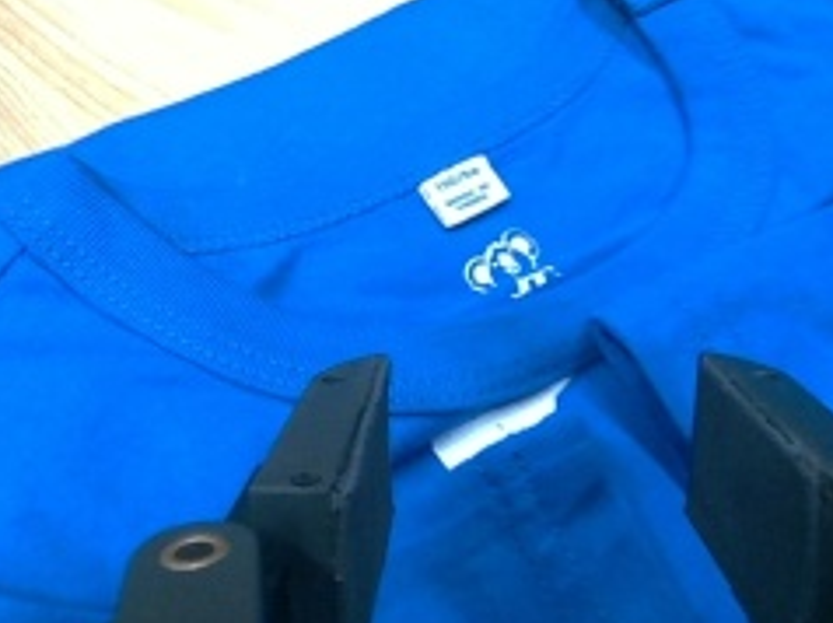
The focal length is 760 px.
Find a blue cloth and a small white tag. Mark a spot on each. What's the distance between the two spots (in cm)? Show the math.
Blue cloth: pixel (796, 127), depth ≈ 15.6 cm
Small white tag: pixel (463, 190), depth ≈ 15.3 cm
Gap across the image ≈ 7.0 cm
Depth gap = 15.6 − 15.3 = 0.3 cm
Straight-line distance = √(gap across the image² + depth gap²) = √(7.0² + 0.3²) = 7.0 cm
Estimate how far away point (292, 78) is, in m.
0.164
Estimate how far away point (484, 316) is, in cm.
14.2
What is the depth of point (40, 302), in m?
0.129
